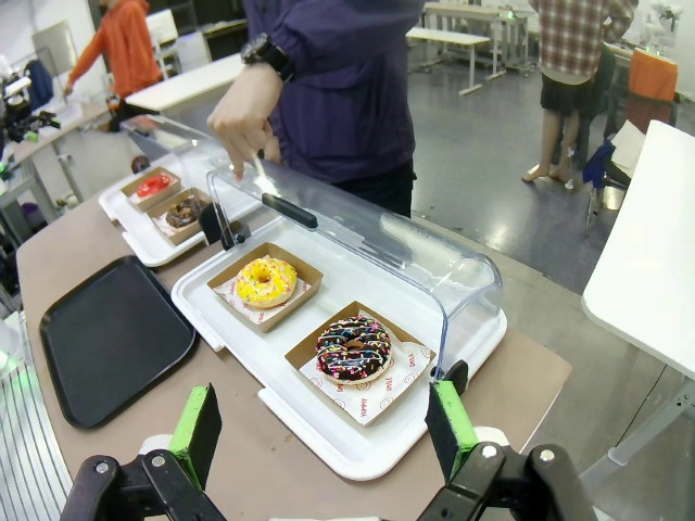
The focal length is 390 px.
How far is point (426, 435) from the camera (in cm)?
42.0
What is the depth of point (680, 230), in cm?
63.9
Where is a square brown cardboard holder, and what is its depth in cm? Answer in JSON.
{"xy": [307, 271], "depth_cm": 60.4}
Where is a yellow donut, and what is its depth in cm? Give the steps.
Pixel: (266, 281)
Edge pixels: (236, 282), (295, 282)
Size in the image = 295 − 236 = 59 px
Actual size ≈ 9.3 cm
Depth = focal length × actual size ÷ size in the image = 390 × 9.3 ÷ 59 = 61.5 cm
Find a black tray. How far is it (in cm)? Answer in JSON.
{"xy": [114, 335], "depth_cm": 57.6}
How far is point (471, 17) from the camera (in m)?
3.776
